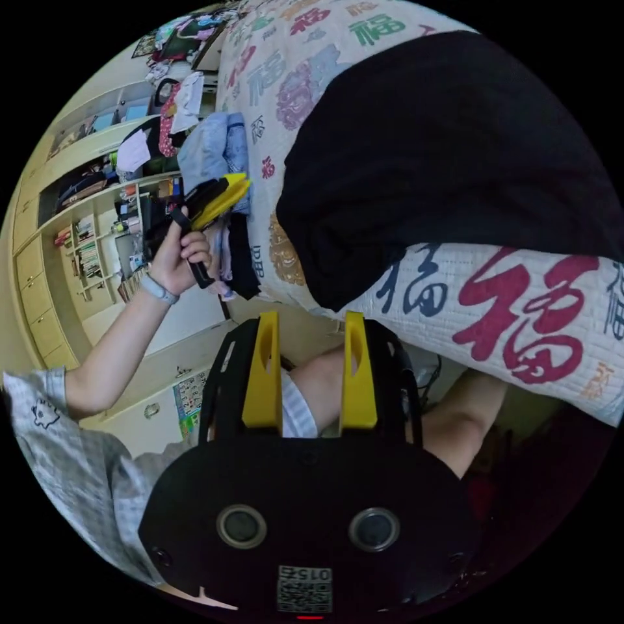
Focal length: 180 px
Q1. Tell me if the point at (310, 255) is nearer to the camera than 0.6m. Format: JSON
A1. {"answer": true}

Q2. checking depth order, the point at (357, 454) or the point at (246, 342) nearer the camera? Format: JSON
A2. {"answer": "point at (357, 454)"}

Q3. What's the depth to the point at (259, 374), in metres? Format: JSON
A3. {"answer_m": 0.076}

